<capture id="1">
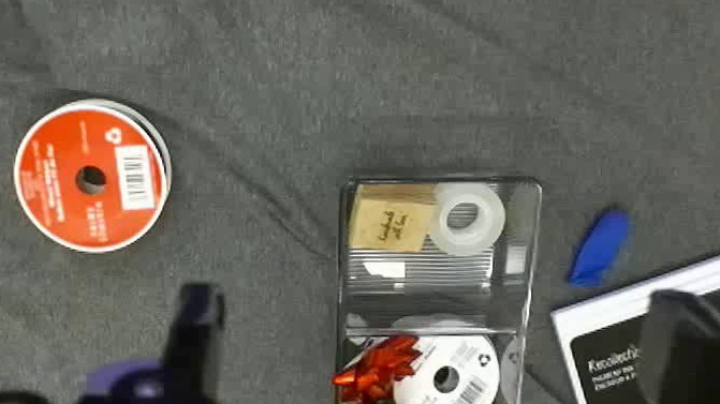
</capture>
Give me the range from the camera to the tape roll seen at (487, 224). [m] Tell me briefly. Roughly 0.561 meters.
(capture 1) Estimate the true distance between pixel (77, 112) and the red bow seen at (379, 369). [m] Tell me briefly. 0.267 meters
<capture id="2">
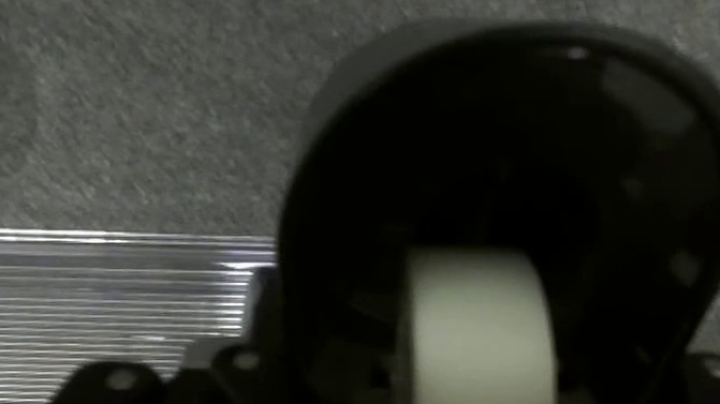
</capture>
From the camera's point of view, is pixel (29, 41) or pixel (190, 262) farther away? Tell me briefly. Pixel (190, 262) is further away.
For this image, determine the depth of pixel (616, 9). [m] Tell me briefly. It's 0.256 meters away.
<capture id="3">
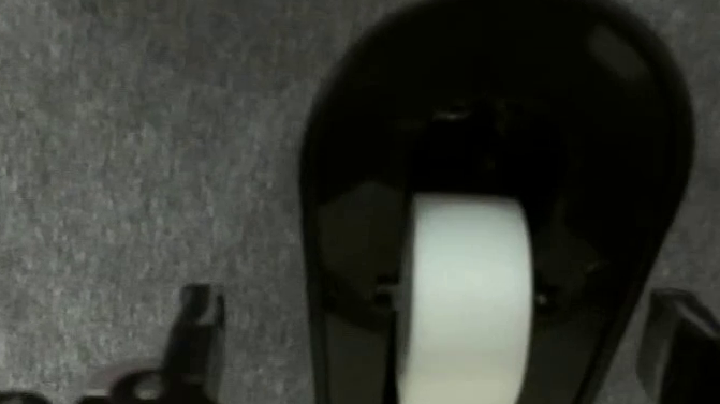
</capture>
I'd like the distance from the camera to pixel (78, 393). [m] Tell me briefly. Depth: 0.219 meters.
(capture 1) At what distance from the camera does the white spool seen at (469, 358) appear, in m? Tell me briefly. The white spool seen at (469, 358) sits about 0.574 meters away.
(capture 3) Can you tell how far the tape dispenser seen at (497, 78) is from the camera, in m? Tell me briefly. Around 0.173 meters.
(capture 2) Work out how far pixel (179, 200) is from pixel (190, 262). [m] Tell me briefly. Looks like 0.024 meters.
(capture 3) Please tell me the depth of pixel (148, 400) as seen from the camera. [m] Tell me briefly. That's 0.109 meters.
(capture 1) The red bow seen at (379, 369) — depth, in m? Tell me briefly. The depth is 0.543 meters.
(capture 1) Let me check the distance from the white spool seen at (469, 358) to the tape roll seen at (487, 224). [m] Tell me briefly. Somewhere around 0.099 meters.
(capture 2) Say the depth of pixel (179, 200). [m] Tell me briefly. About 0.266 meters.
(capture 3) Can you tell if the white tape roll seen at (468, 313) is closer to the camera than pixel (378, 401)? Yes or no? yes
